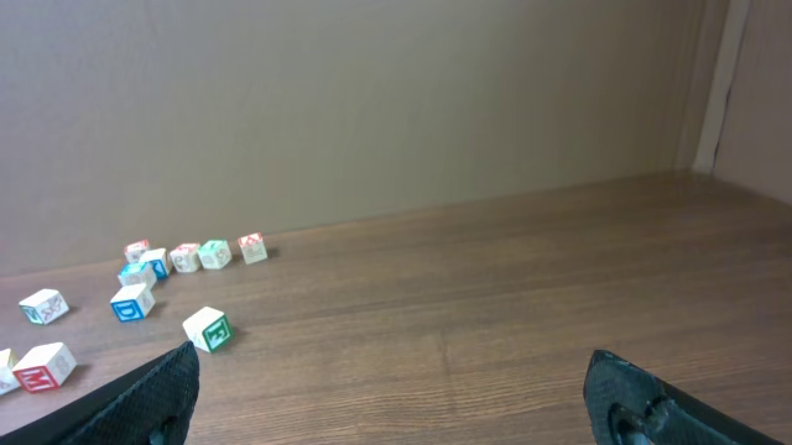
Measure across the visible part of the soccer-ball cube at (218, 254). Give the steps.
Physical size: about 4.0 cm
Edges: (199, 254), (230, 254)
Apparent size = 230 - 199 = 31 px
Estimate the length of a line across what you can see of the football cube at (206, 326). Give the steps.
Physical size: about 4.3 cm
Edges: (197, 312), (220, 347)
Apparent size = sqrt((220 - 197)^2 + (347 - 312)^2) = 42 px
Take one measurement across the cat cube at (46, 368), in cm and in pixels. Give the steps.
Physical size: about 4.4 cm
Edges: (29, 351), (61, 383)
Apparent size = sqrt((61 - 29)^2 + (383 - 351)^2) = 45 px
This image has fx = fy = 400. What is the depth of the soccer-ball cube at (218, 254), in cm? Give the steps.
Depth = focal length * physical size / apparent size = 400 * 4.0 / 31 = 51.6 cm
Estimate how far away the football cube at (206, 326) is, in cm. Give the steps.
Depth = focal length * physical size / apparent size = 400 * 4.3 / 42 = 41.0 cm
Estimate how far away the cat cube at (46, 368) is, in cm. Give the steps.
Depth = focal length * physical size / apparent size = 400 * 4.4 / 45 = 39.1 cm
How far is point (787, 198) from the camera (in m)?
0.536
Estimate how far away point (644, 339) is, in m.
0.340
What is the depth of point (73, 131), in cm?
54.9
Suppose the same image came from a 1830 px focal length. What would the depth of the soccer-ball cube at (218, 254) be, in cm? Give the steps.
Depth = focal length * physical size / apparent size = 1830 * 4.0 / 31 = 236.1 cm
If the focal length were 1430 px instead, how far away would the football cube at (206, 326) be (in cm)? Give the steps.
Depth = focal length * physical size / apparent size = 1430 * 4.3 / 42 = 146.4 cm
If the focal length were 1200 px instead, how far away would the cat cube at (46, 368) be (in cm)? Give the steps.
Depth = focal length * physical size / apparent size = 1200 * 4.4 / 45 = 117.3 cm
